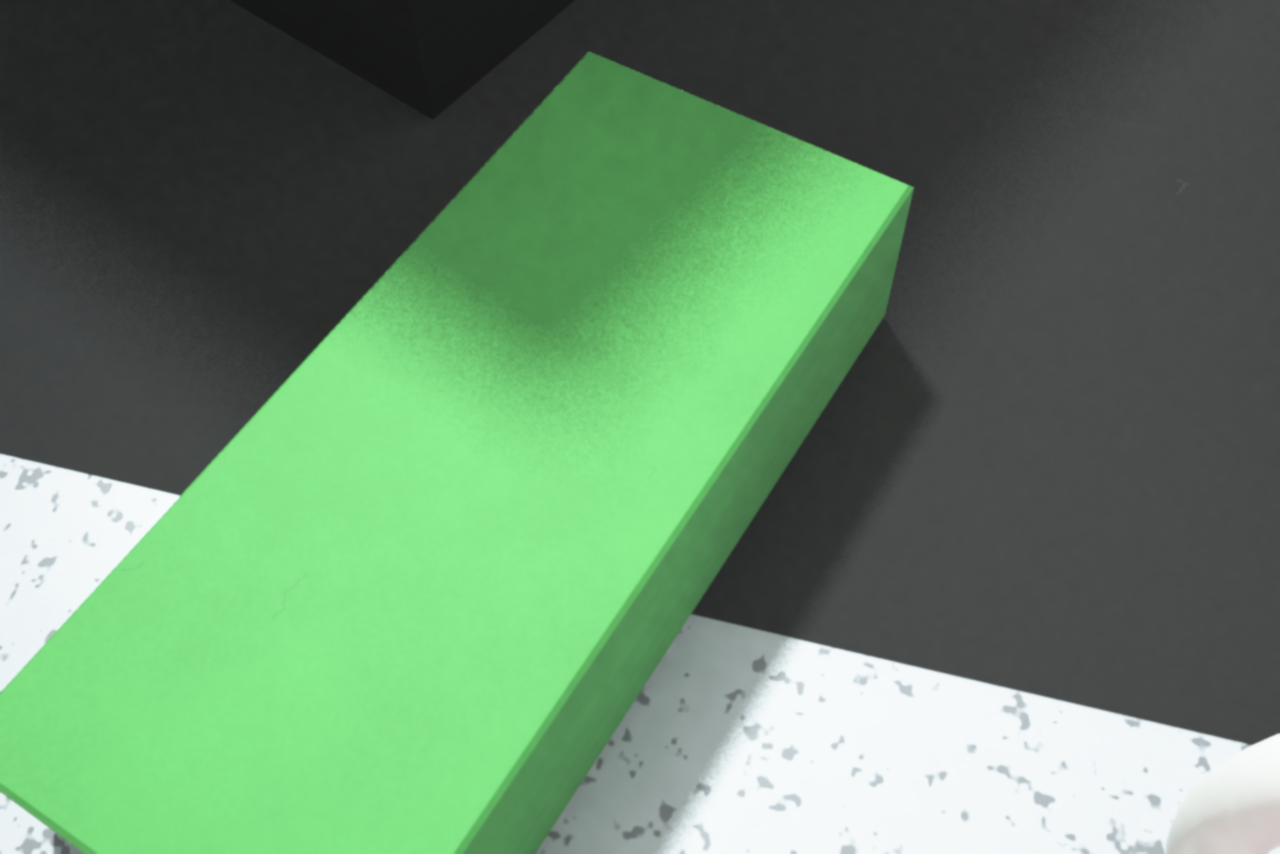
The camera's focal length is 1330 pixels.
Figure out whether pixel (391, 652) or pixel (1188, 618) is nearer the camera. pixel (391, 652)
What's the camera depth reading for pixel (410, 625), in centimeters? 18
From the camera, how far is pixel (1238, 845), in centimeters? 14
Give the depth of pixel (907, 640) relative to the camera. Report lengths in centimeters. 22
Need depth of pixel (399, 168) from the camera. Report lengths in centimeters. 28
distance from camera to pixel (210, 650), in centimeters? 18
